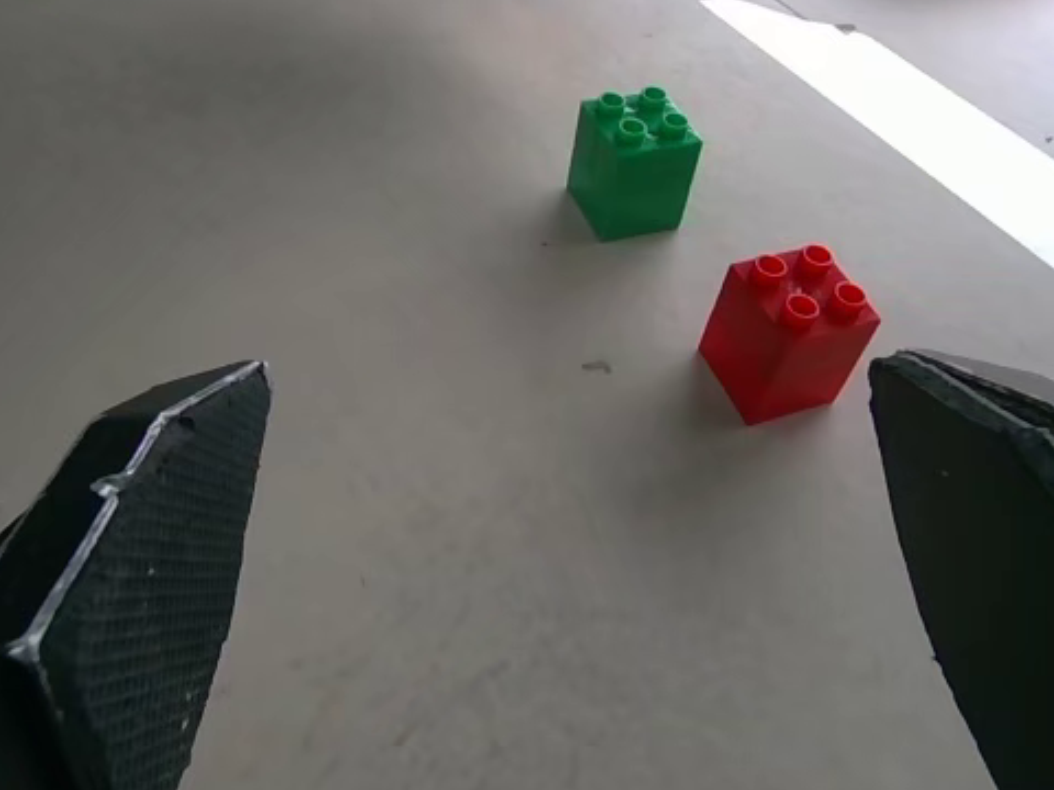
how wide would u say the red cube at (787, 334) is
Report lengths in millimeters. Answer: 47 millimeters wide.
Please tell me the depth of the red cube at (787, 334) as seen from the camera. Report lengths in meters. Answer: Its depth is about 0.221 meters.
